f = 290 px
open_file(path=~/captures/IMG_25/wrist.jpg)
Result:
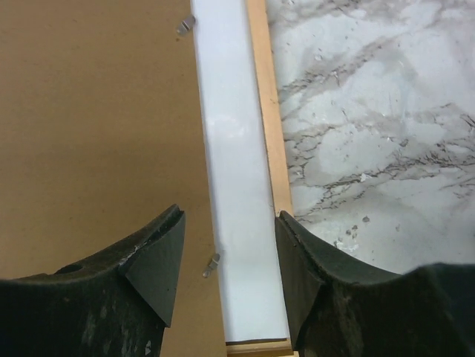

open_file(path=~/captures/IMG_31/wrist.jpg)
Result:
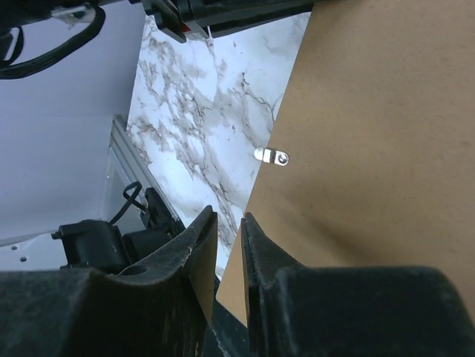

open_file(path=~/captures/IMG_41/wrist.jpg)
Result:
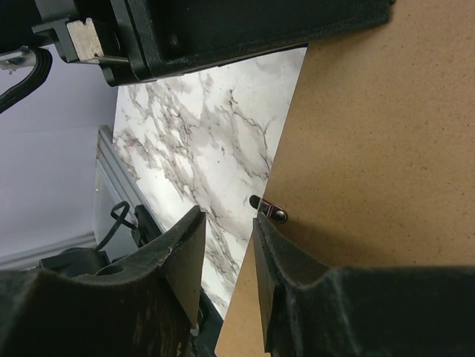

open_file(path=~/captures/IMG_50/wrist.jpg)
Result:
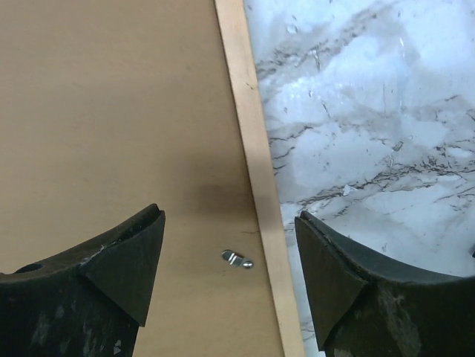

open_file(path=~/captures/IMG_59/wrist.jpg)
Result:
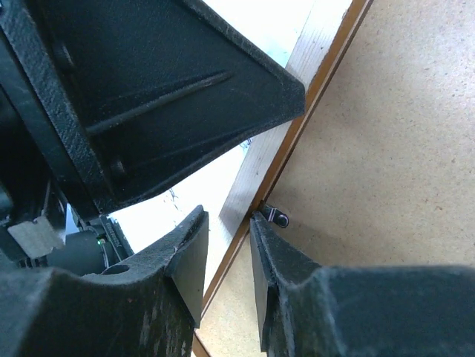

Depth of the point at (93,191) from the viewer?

7.1 cm

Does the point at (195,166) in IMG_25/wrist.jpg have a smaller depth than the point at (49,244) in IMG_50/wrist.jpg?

no

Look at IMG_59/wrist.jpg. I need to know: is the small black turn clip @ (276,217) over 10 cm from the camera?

yes

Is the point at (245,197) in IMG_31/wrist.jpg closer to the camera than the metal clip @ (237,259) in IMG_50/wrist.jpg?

no

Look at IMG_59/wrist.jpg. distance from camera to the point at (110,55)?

7.1 cm

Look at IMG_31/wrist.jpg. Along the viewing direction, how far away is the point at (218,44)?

30.8 cm

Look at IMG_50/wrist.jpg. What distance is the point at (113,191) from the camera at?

19.0 cm

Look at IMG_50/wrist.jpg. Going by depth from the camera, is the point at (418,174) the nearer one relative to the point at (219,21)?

no

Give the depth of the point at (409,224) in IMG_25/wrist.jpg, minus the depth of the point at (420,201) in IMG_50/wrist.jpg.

5.0 cm

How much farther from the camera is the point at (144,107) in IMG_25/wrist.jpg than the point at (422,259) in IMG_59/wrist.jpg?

14.7 cm

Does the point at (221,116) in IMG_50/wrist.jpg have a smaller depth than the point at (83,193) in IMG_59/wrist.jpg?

no

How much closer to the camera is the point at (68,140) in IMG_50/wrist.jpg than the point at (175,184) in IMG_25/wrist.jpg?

7.2 cm

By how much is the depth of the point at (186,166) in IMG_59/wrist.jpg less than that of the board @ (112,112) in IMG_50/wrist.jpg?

8.9 cm

